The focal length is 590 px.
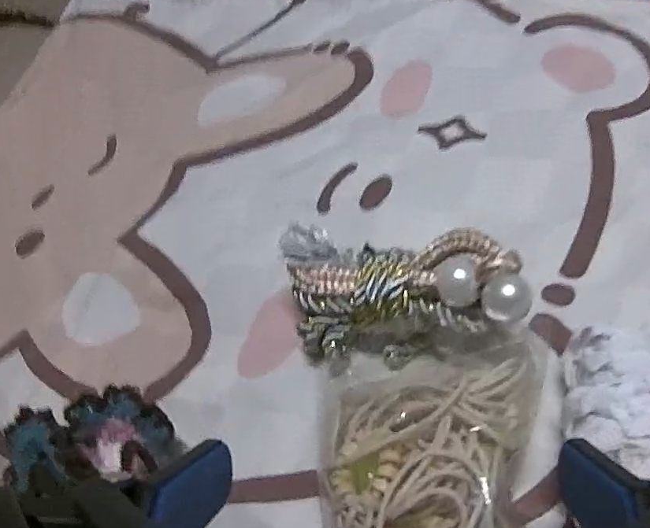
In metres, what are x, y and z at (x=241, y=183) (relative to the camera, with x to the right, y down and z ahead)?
(-0.047, -0.045, 0.324)

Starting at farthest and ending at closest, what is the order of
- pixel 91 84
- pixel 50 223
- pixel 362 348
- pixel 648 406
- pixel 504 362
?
1. pixel 91 84
2. pixel 50 223
3. pixel 362 348
4. pixel 504 362
5. pixel 648 406

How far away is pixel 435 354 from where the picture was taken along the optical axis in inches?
8.33

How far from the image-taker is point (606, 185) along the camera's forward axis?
0.26 metres

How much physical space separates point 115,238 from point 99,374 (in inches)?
3.57

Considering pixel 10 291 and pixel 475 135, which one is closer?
pixel 475 135

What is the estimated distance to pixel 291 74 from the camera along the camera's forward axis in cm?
37.5

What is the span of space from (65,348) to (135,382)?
0.06 metres

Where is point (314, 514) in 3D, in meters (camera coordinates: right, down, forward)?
(-0.006, 0.094, 0.207)

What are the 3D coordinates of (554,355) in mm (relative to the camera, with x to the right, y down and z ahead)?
(90, 36, 218)

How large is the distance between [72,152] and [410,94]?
250 mm

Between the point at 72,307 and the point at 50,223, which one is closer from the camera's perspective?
the point at 72,307

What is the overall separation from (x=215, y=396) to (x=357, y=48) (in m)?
0.24

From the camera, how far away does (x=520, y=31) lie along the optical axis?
1.109 feet

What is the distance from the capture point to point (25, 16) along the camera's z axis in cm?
62.0

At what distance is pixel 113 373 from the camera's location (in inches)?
10.90

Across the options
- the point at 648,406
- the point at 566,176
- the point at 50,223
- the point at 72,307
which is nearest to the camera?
the point at 648,406

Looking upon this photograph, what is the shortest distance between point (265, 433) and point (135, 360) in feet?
0.28

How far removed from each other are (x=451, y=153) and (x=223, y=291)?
13.4cm

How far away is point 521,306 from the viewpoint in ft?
0.65

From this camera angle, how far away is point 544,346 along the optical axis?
0.22 metres

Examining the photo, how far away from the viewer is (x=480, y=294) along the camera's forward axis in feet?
0.68

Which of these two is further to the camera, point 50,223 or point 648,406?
point 50,223
